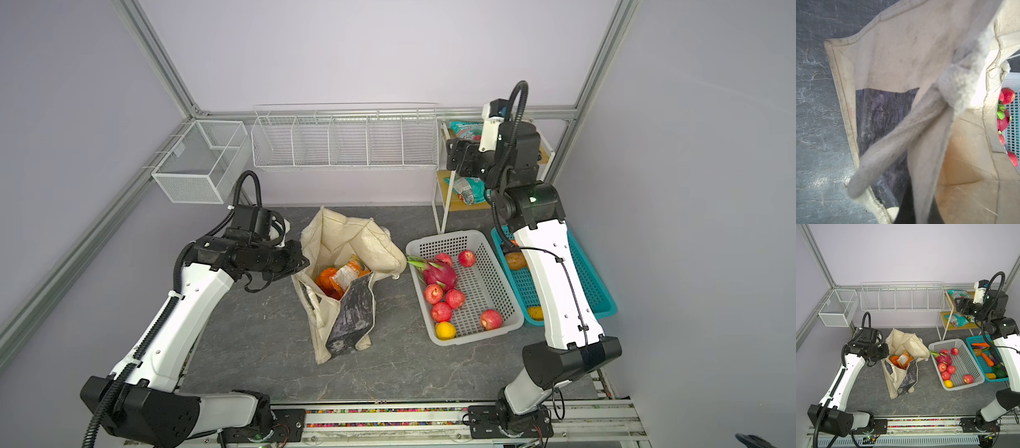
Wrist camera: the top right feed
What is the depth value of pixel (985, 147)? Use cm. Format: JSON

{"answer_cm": 23.2}

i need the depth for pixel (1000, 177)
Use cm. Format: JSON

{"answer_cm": 20.4}

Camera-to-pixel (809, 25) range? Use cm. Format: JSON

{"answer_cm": 26.3}

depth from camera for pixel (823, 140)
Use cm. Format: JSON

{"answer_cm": 27.8}

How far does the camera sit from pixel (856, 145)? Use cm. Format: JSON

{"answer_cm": 30.0}

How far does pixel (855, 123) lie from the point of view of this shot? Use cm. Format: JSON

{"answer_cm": 28.7}

